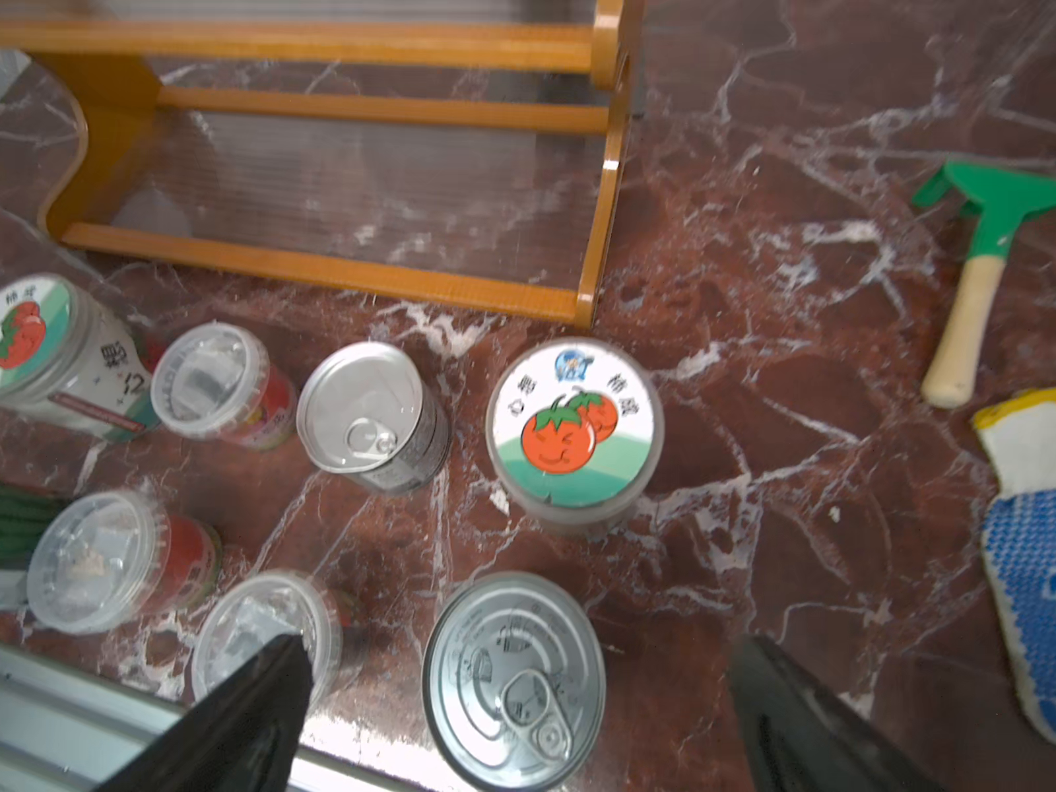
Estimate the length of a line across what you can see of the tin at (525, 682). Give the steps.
Real size ≈ 7.5 cm
Edge pixels: (422, 682), (605, 682)
Size in the image = 605 - 422 = 183 px
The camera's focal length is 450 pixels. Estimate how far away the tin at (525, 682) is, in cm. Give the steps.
Depth = focal length · real size / size in the image = 450 · 7.5 / 183 = 18.4 cm
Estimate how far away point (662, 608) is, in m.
0.26
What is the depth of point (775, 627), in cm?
24.4
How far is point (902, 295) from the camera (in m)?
0.30
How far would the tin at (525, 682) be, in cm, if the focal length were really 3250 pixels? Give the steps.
Depth = focal length · real size / size in the image = 3250 · 7.5 / 183 = 133.2 cm
